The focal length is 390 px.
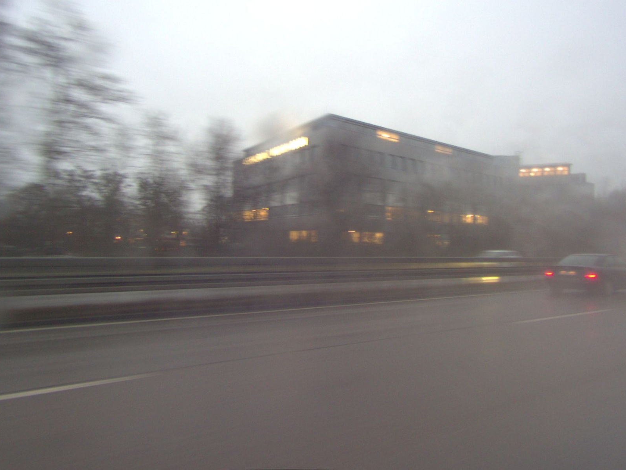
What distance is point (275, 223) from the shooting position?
97.0 feet

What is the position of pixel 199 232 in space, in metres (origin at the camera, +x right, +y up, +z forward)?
(-8.06, 0.21, 26.84)

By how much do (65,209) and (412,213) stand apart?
30.0m

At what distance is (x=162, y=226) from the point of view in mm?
25619

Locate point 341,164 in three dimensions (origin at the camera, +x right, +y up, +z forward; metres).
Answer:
(2.48, 6.03, 34.55)

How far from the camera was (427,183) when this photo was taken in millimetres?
42997

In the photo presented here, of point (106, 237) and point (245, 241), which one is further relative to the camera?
point (245, 241)

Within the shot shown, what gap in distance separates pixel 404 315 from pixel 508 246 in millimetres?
6640

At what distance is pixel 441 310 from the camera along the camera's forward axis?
895cm

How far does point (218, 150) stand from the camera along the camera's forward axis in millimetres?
29832

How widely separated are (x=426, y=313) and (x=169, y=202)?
23834 millimetres

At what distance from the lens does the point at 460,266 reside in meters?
14.6

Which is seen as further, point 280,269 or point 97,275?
point 280,269

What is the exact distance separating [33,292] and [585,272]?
14497 mm

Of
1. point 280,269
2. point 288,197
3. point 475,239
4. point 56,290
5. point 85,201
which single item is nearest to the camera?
point 56,290

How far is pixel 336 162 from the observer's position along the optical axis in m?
34.4

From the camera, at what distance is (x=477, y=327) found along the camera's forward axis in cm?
718

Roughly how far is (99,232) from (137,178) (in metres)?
6.77

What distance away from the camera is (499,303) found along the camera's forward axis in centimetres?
996

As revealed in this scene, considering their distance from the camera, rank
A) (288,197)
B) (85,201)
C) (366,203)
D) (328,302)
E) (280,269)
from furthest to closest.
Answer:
(288,197) > (366,203) > (85,201) > (280,269) > (328,302)

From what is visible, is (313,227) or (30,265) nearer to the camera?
(30,265)

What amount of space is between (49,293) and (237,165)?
2602cm

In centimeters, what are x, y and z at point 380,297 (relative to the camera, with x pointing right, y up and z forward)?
(186, -166, 1081)
